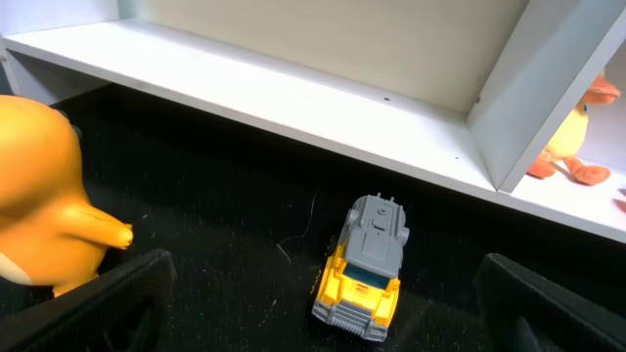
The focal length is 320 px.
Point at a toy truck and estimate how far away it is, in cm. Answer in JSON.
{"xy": [355, 303], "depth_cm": 22.5}
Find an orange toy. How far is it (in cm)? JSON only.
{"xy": [60, 234], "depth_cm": 19.0}
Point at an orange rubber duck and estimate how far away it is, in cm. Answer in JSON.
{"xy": [563, 146], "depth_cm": 32.4}
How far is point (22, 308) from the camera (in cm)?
21.1
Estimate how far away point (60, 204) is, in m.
0.183
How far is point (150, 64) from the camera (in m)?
0.353
